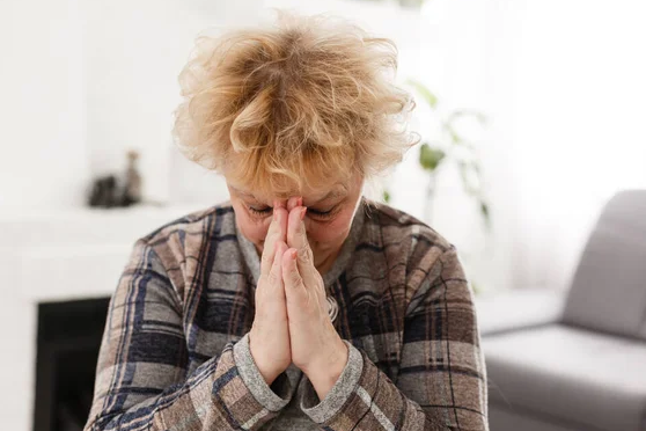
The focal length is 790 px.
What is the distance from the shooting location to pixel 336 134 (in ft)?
3.29

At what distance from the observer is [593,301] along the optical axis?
3.09 m

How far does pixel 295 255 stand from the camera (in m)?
1.01

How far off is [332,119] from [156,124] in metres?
2.33

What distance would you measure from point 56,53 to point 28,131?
0.30m

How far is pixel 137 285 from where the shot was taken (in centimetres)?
113

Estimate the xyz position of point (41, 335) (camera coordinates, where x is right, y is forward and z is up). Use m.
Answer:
(-0.96, 2.67, -0.41)

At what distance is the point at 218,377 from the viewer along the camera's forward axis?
987mm

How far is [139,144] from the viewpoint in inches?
125

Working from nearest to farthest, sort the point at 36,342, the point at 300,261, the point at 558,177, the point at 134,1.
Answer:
1. the point at 300,261
2. the point at 36,342
3. the point at 134,1
4. the point at 558,177

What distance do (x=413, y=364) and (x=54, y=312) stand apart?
1.89 m

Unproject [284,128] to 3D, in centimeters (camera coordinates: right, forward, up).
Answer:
(-5, 100, 11)

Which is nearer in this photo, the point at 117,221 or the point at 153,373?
the point at 153,373

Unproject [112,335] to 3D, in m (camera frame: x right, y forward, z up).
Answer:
(-0.30, 1.11, -0.17)

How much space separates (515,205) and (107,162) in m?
2.05

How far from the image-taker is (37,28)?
2.86 metres

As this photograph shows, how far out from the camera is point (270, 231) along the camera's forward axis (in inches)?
40.7

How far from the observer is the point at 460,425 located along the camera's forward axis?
3.53 ft

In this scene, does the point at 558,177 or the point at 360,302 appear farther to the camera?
the point at 558,177

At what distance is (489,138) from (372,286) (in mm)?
3049

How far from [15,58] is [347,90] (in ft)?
7.14

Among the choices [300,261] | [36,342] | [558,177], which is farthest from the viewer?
[558,177]

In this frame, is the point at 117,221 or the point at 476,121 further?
the point at 476,121
